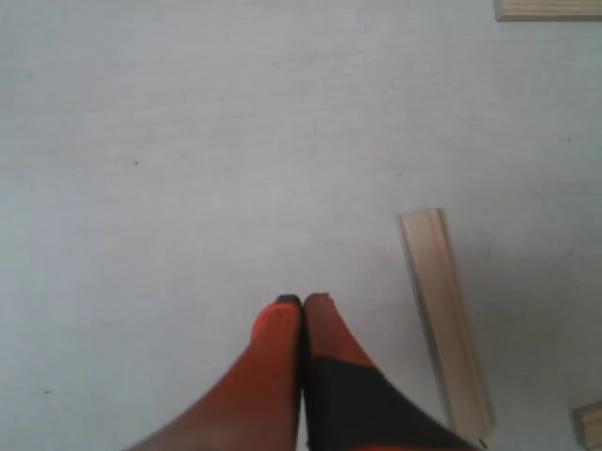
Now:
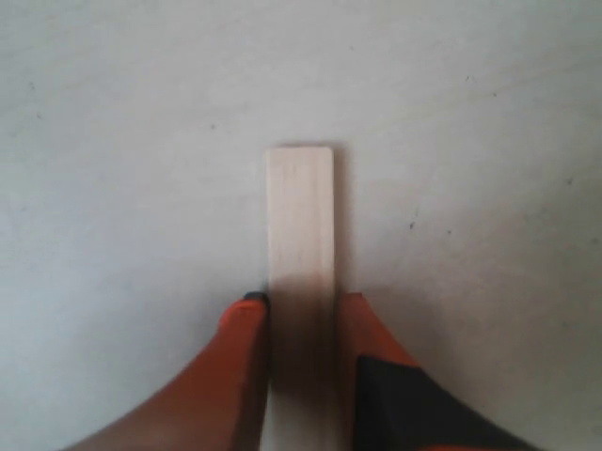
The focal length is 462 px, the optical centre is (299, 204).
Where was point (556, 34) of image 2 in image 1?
[550, 191]
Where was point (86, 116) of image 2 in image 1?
[326, 172]
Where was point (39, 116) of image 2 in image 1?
[303, 167]
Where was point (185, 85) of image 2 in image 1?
[376, 170]
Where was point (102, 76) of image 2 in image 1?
[338, 155]
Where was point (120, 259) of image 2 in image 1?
[325, 248]
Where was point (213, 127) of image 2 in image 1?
[384, 193]
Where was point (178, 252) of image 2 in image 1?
[353, 251]
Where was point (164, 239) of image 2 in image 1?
[348, 243]
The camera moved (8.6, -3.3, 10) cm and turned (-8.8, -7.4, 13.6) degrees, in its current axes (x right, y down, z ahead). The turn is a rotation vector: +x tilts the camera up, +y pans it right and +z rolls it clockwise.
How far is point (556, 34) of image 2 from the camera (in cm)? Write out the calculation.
Same point in image 1: (550, 191)
Lens distortion: small
Corrected for the turn = (550, 191) rotated by (8.8, 7.4, -13.6) degrees = (621, 42)
Disparity in x = 621 - 556 = 65 px
Pixels from centre = 621 - 299 = 322 px
Depth = (focal length * move right - pixels from centre * move ahead) / disparity = (462 * 8.6 - 322 * 10) / 65 = (3973.2 - 3220) / 65 = 753.2 / 65 = 11.6 cm
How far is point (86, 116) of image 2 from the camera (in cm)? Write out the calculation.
Same point in image 1: (326, 172)
Lens distortion: small
Corrected for the turn = (326, 172) rotated by (8.8, 7.4, -13.6) degrees = (370, 86)
Disparity in x = 370 - 86 = 284 px
Pixels from centre = 370 - 299 = 71 px
Depth = (focal length * move right - pixels from centre * move ahead) / disparity = (462 * 8.6 - 71 * 10) / 284 = (3973.2 - 710) / 284 = 3263.2 / 284 = 11.5 cm
